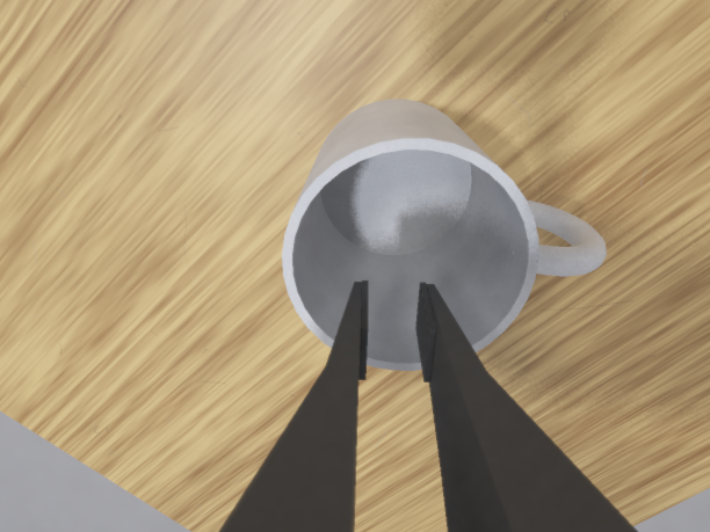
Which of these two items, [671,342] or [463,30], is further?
[671,342]

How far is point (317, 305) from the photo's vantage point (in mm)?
163

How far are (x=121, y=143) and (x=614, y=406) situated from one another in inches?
11.74

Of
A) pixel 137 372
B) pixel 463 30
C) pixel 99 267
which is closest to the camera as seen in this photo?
pixel 463 30

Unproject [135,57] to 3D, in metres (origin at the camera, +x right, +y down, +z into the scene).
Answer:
(-0.094, -0.089, 0.207)

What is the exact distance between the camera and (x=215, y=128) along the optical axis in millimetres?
219

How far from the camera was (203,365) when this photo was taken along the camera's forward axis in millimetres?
276

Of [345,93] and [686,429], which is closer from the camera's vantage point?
[345,93]

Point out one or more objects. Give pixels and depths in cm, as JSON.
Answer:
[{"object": "mug", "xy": [419, 232], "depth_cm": 23.3}]

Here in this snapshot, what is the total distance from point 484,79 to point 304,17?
80 mm

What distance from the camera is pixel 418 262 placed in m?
0.226

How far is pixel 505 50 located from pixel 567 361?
16.7 centimetres

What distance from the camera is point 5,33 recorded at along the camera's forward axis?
20.4cm

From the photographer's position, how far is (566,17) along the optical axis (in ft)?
0.643

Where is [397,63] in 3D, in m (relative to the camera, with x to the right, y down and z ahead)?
(0.018, -0.086, 0.205)

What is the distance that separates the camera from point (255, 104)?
21.4 cm

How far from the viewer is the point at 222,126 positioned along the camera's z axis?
0.218 m

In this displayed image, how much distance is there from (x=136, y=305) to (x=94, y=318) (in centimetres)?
2.6
